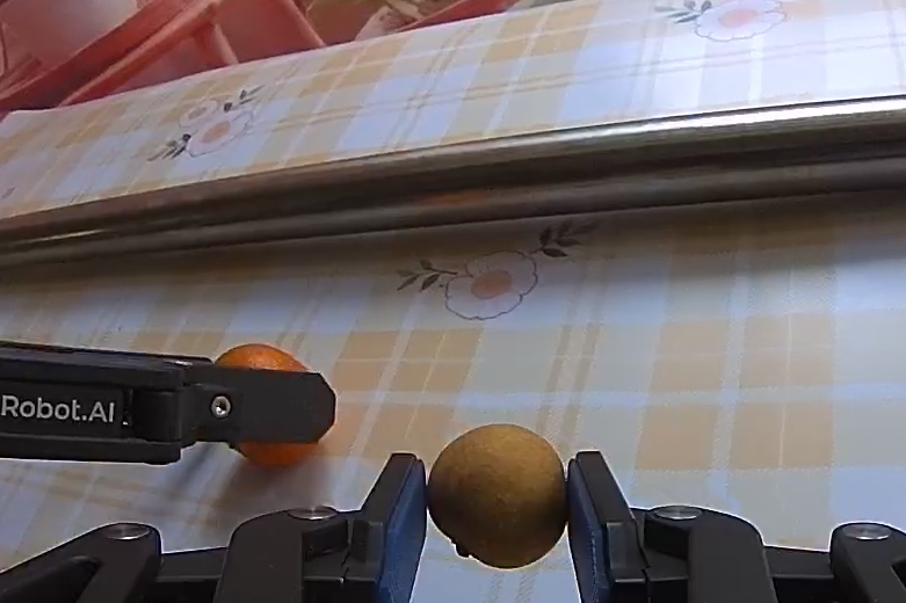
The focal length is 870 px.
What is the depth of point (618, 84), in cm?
33.9
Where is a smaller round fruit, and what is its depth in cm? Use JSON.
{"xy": [493, 484], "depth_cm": 13.0}
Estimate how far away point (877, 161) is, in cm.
23.2
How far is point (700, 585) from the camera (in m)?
0.081
